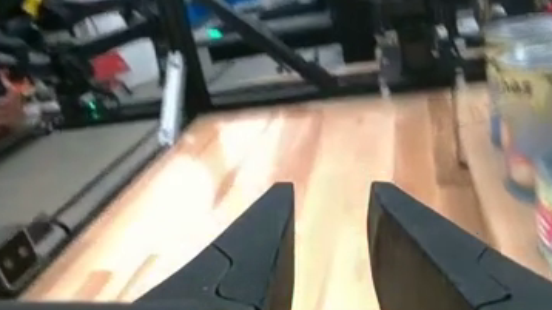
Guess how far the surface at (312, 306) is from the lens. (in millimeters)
360
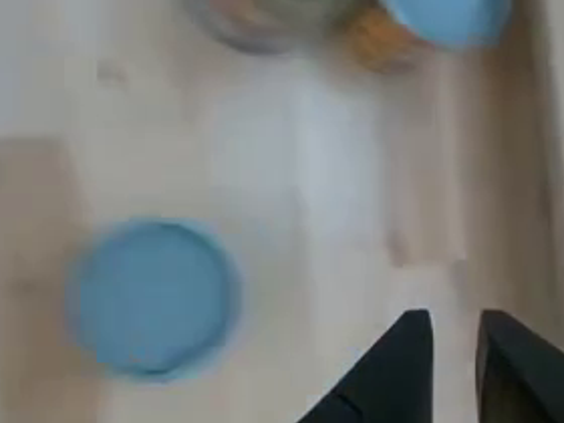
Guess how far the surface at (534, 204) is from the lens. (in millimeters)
330
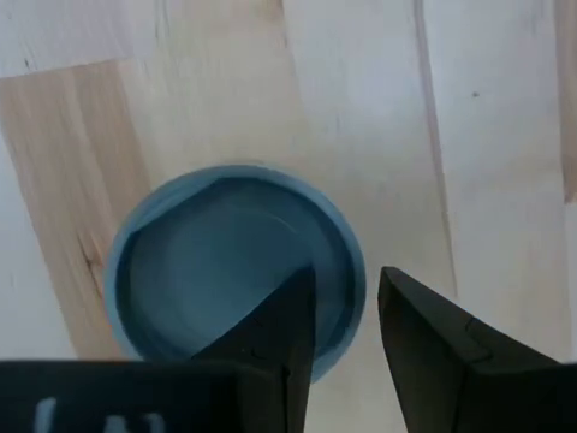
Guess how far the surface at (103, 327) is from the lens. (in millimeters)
134
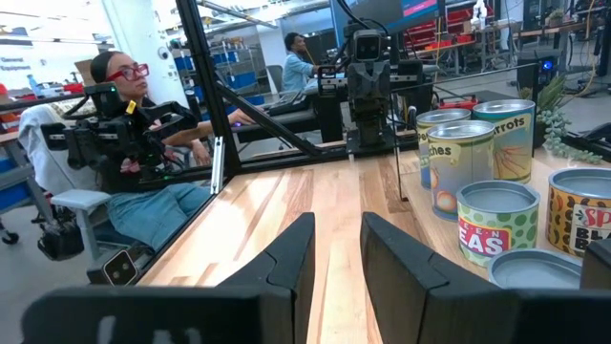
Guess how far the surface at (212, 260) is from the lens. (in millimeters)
451
